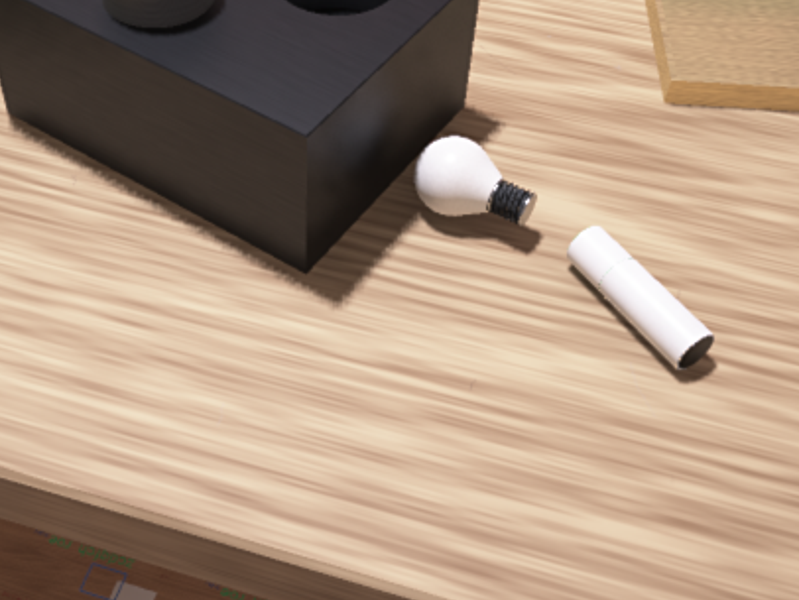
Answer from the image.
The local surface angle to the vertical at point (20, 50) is 0 deg.
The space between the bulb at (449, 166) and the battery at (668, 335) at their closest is 1.6cm.
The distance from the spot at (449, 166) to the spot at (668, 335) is 8.3cm.
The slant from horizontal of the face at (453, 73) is 90 deg.
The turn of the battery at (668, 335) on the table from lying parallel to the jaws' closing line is 58 deg.
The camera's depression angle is 50 deg.
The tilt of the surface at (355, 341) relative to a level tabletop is 0 deg.
